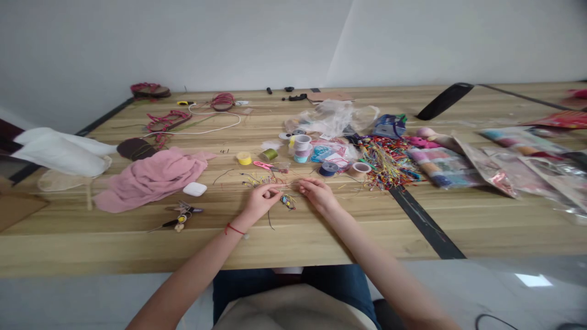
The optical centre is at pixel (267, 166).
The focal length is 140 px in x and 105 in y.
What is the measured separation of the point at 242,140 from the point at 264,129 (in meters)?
0.132

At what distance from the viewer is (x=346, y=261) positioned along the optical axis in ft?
0.970

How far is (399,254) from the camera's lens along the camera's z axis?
0.997 feet

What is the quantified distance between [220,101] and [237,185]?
2.161 feet

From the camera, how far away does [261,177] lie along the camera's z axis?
1.461 ft

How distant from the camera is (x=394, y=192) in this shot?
405mm

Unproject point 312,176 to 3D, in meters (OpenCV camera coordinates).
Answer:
(0.142, 0.043, 0.448)

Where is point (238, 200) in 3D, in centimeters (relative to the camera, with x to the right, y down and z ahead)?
(-7.9, 12.7, 40.0)

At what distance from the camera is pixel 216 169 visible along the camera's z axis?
47.8 cm

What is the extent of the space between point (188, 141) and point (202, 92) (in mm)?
622

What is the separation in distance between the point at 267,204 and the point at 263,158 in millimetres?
220

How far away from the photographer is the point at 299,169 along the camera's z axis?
464mm

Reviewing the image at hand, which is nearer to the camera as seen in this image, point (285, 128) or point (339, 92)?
point (285, 128)

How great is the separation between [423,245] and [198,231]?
508 millimetres

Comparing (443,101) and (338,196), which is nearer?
(338,196)

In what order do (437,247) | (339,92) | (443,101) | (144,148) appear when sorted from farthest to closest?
1. (339,92)
2. (443,101)
3. (144,148)
4. (437,247)

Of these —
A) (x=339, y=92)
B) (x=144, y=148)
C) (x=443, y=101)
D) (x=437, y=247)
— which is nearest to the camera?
(x=437, y=247)

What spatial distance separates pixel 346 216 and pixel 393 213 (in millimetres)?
169

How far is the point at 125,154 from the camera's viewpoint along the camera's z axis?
1.627ft

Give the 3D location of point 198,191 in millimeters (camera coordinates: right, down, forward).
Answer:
(-192, 95, 398)

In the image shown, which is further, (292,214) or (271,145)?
(271,145)

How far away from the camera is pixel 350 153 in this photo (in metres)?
0.503

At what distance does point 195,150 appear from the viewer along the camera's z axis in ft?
1.764
